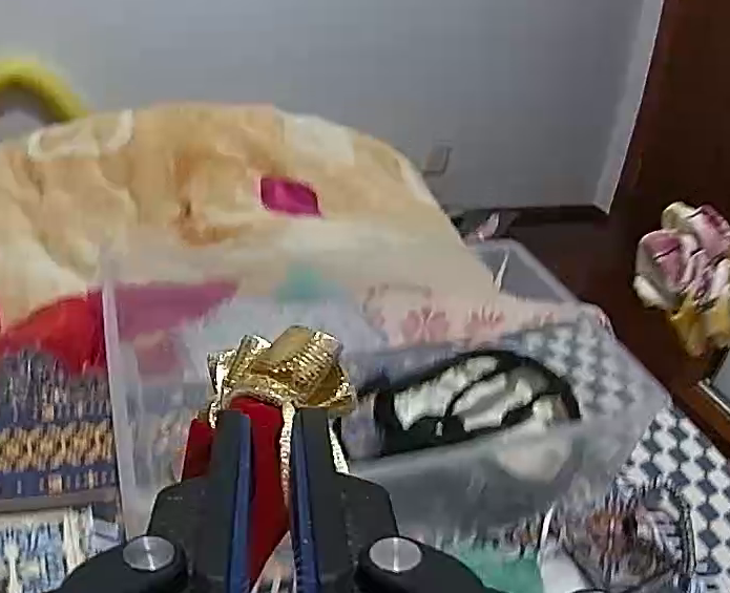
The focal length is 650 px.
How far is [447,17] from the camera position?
181.2 centimetres

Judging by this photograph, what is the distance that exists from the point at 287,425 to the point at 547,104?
7.479 feet

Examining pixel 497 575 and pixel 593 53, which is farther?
pixel 593 53

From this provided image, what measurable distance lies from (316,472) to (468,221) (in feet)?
5.589

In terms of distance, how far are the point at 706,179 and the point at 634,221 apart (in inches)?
15.67

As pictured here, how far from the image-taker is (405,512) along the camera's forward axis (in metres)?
0.262

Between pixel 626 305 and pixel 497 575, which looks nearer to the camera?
pixel 497 575

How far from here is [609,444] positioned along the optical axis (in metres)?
0.296

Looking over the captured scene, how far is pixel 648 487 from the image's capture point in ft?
1.159

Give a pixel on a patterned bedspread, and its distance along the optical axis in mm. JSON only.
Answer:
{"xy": [23, 439], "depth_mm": 298}

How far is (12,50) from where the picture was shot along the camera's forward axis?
129.6 cm

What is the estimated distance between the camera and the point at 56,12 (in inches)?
51.26

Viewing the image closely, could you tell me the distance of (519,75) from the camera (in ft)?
6.737

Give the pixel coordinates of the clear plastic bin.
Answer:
(611, 418)

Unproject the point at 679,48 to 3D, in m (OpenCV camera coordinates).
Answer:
(1.197, -0.888, 2.075)

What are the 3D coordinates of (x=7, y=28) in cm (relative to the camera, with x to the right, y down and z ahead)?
(-83.1, -63.6, 126.3)

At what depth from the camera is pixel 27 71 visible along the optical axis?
4.339 ft

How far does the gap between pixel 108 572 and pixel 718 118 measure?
94.27 inches

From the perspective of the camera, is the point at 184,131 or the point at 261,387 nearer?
the point at 261,387

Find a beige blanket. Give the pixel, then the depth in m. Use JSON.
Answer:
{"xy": [191, 187], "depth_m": 0.808}
